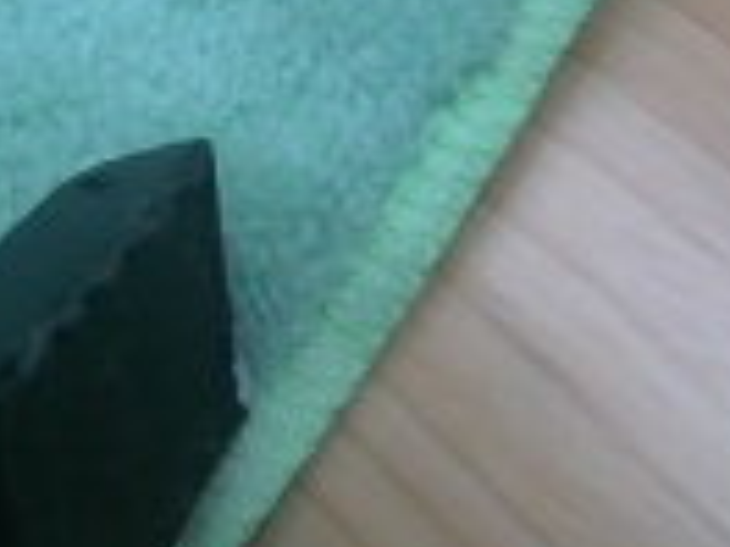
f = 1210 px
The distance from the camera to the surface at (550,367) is 10.6 cm.
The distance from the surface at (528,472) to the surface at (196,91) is 4.3 cm.
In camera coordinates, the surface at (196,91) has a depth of 10.2 cm.
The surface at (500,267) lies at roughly 10.9 cm from the camera.
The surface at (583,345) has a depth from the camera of 10.6 cm.
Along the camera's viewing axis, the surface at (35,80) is 10.5 cm out.
